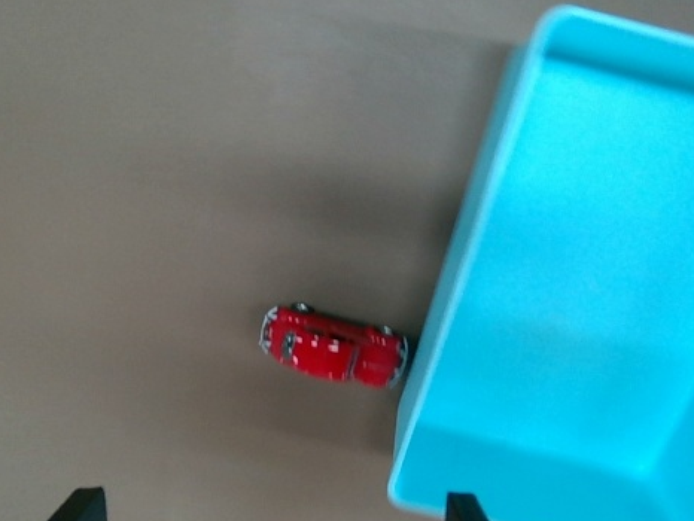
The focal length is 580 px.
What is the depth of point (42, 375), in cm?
50.4
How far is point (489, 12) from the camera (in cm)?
38.1
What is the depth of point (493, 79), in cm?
39.5
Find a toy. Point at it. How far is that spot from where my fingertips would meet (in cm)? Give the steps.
Where the fingertips would meet: at (281, 506), depth ≈ 16.4 cm
Toy: at (331, 347), depth ≈ 43.1 cm
Ahead = object depth - fingertip depth = 43.1 - 16.4 = 26.7 cm
Right of the fingertips ≈ 2.0 cm
Down from the fingertips ≈ -2.2 cm
Total distance = √(ahead² + right² + down²) = √(26.7² + 2.0² + (-2.2)²) = 26.9 cm
